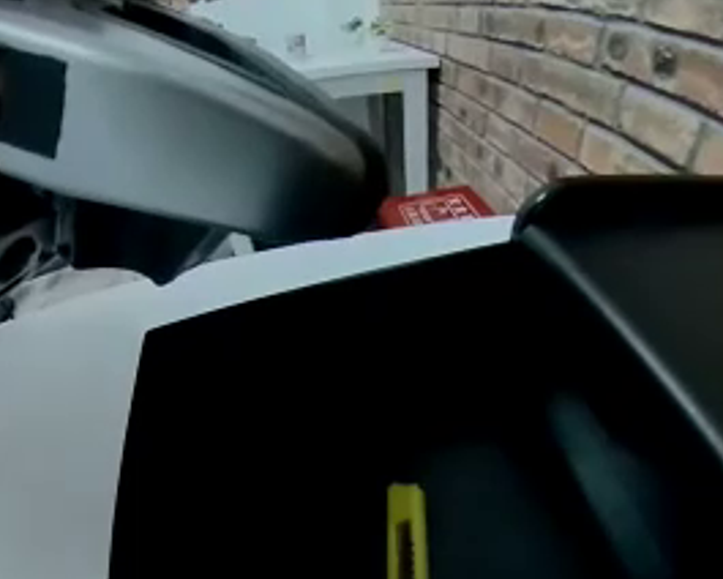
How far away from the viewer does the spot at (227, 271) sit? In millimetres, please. 260 millimetres
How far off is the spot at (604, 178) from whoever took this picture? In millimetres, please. 121 millimetres
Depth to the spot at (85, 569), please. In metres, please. 0.120 metres
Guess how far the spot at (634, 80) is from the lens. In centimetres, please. 36.2 centimetres
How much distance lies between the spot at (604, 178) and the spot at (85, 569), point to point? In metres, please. 0.231 metres
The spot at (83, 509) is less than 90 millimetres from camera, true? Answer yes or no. no
